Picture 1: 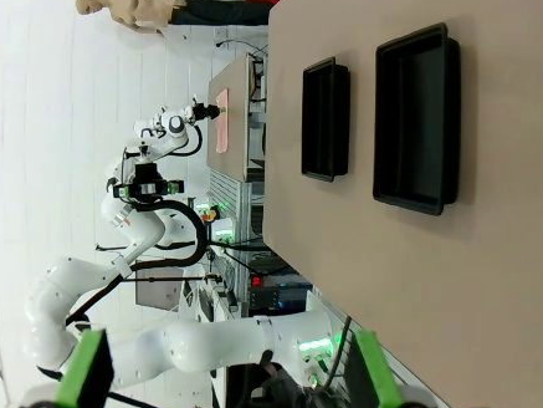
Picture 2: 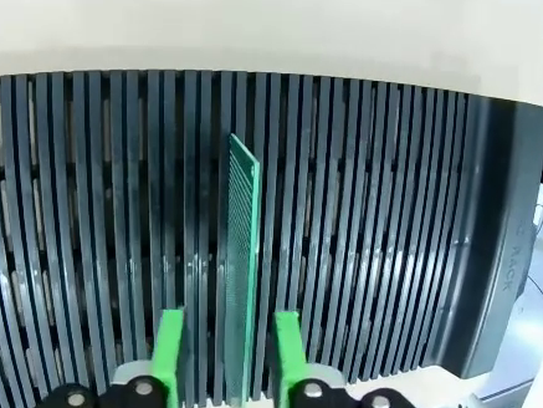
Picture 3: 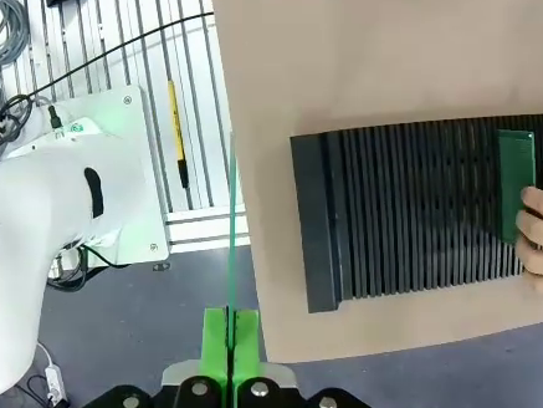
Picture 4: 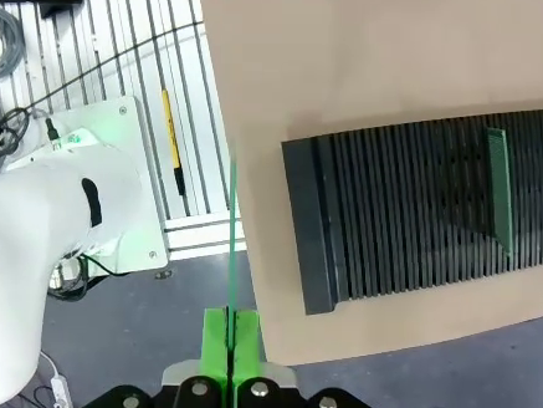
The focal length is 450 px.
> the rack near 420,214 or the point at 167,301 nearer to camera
the rack near 420,214
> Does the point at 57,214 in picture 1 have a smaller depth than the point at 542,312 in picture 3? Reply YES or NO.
NO
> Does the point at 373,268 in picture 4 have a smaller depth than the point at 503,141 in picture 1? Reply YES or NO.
NO
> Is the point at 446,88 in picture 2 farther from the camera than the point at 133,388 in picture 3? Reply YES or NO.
YES
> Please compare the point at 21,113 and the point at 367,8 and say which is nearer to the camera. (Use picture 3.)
the point at 367,8
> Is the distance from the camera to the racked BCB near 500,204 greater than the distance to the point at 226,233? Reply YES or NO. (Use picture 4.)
NO
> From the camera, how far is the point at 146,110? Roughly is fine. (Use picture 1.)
about 11 feet
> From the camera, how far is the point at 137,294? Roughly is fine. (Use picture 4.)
about 5 feet
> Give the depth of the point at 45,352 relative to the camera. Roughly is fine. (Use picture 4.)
about 5 feet
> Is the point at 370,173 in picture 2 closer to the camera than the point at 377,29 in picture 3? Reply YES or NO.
YES
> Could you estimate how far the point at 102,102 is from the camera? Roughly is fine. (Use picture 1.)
about 10 feet
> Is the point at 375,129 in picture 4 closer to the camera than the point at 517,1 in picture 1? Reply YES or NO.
NO
